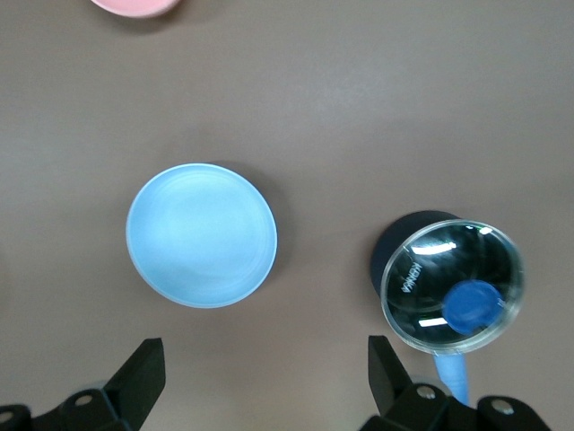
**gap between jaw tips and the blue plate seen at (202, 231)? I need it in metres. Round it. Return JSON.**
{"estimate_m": 0.33}

